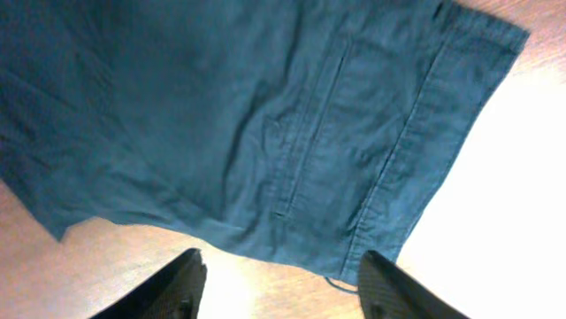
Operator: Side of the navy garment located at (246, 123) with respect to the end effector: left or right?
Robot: Left, I think.
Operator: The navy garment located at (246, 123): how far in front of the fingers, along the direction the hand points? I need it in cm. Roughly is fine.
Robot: Approx. 16 centimeters.
